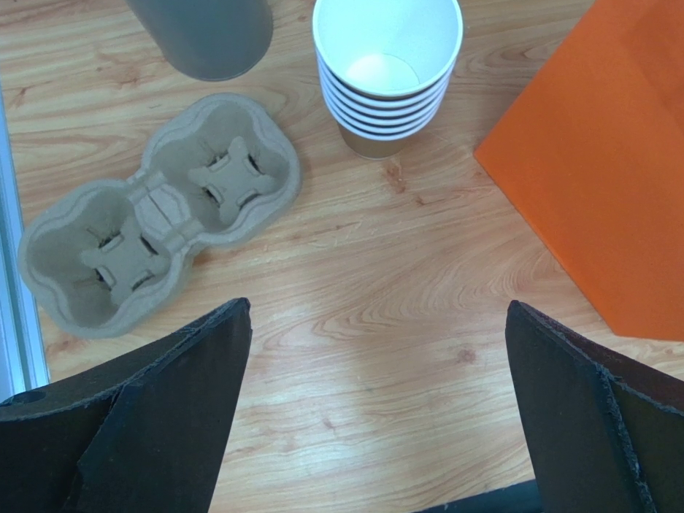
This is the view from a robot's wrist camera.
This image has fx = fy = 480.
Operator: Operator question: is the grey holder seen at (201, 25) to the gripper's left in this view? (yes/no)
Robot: yes
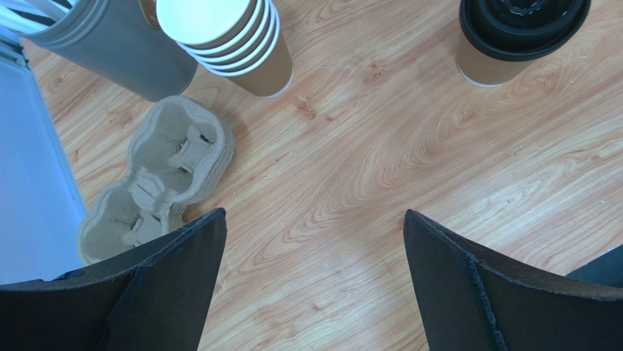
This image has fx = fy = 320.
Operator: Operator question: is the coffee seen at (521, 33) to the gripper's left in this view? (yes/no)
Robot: no
